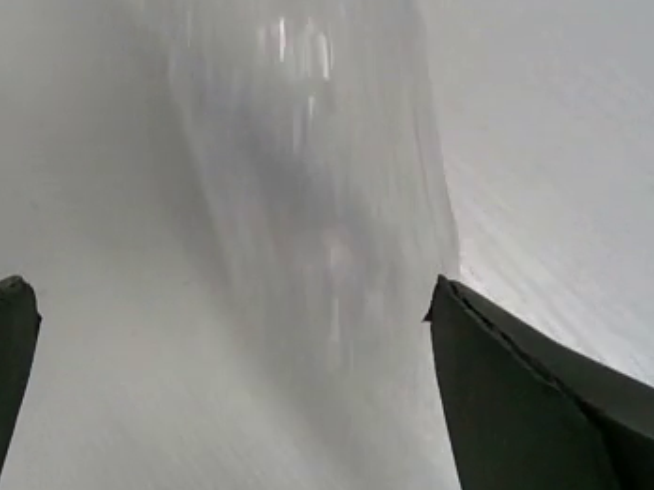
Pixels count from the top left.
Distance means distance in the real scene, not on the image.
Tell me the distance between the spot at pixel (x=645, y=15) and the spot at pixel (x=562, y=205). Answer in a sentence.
The real-world distance between the spot at pixel (x=645, y=15) and the spot at pixel (x=562, y=205) is approximately 0.108 m.
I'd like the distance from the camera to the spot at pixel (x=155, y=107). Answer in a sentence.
The spot at pixel (x=155, y=107) is at a depth of 0.391 m.
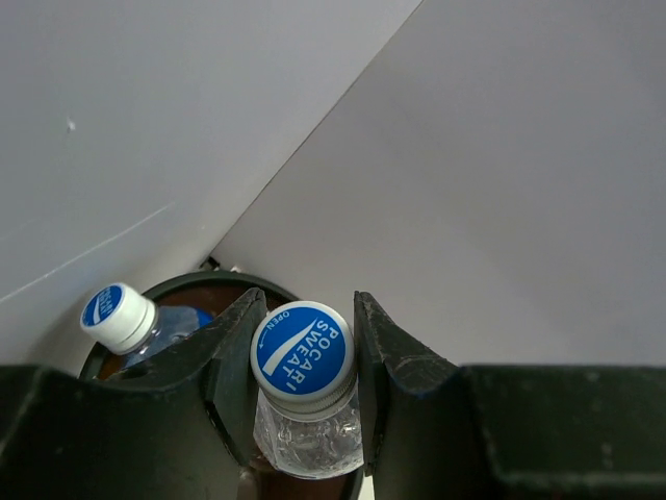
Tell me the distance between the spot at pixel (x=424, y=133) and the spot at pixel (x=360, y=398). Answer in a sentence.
The real-world distance between the spot at pixel (x=424, y=133) and the spot at pixel (x=360, y=398) is approximately 0.346 m.
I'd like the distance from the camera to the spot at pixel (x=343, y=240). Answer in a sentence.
The spot at pixel (x=343, y=240) is at a depth of 0.516 m.
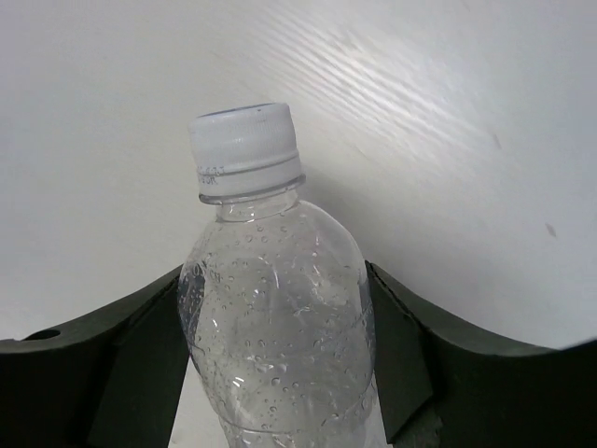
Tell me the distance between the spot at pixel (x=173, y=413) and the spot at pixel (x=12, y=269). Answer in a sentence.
The real-world distance between the spot at pixel (x=173, y=413) and the spot at pixel (x=12, y=269) is approximately 0.234 m.
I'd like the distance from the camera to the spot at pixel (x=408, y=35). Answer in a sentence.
The spot at pixel (x=408, y=35) is at a depth of 0.183 m.
